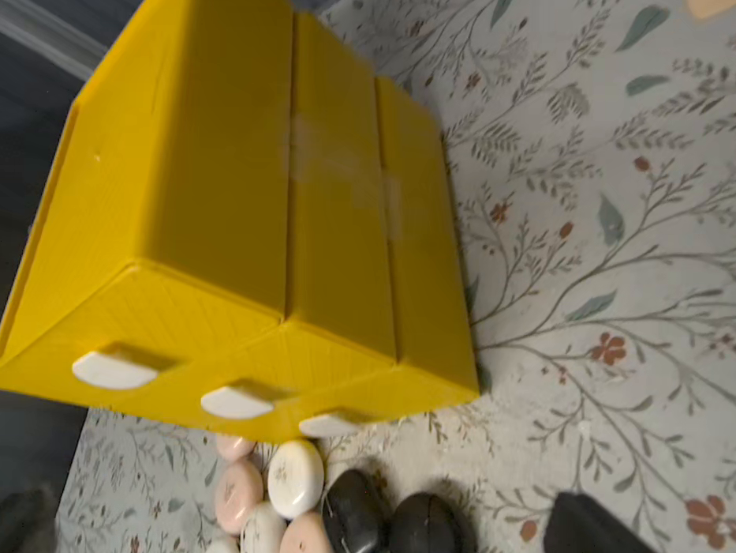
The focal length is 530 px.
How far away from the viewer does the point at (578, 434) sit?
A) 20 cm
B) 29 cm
B

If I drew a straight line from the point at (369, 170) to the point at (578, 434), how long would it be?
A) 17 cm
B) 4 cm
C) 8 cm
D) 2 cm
A

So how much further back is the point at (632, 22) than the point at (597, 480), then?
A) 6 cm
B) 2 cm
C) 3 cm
A

